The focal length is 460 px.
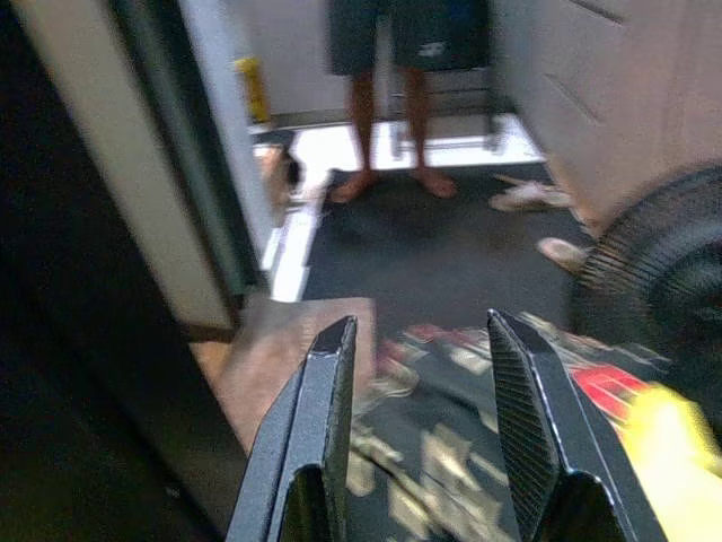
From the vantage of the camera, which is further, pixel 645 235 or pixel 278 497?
pixel 645 235

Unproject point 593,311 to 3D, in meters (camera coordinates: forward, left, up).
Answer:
(0.572, -0.287, -0.051)

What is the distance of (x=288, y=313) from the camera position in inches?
42.67

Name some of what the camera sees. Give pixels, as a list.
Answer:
- patterned shirt (451, 452)

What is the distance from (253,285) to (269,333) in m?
0.14

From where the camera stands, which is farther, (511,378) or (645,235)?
(645,235)

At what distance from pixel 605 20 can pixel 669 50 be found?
259 millimetres

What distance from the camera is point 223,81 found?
96.0 centimetres

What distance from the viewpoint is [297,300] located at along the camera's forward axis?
111.3 cm

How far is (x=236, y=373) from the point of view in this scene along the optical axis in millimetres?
957

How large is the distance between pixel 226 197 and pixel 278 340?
32.8 centimetres

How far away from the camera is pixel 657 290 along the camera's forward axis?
1.772ft

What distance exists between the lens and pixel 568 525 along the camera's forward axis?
0.07 m

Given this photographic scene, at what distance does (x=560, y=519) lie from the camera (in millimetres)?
71

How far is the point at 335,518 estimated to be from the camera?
2.91 inches

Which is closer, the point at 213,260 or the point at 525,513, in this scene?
the point at 525,513

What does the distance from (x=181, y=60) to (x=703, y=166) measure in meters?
0.84

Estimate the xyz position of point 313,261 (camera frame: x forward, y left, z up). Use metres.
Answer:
(1.229, 0.135, 0.024)
